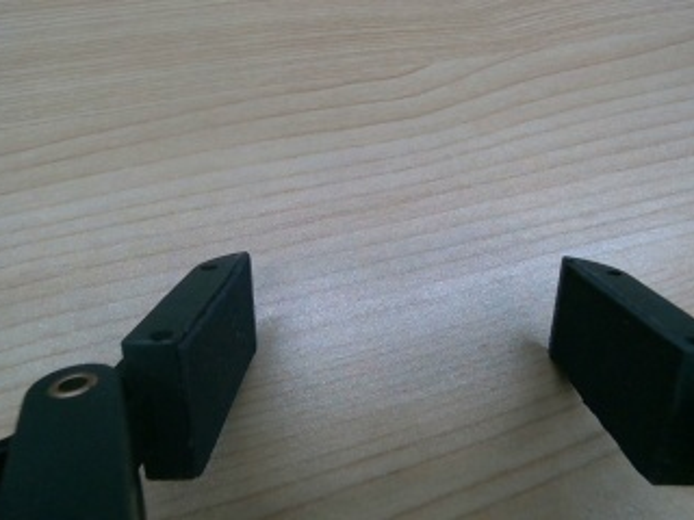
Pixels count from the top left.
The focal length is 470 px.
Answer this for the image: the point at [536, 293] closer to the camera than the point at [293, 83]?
Yes.
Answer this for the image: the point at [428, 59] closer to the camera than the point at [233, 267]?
No.
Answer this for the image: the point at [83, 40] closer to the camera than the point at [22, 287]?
No.
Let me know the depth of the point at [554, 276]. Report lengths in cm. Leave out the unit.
11.8
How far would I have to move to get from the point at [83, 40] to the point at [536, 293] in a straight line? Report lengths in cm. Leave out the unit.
16.8
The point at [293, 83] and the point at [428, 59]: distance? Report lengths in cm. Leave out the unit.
4.6
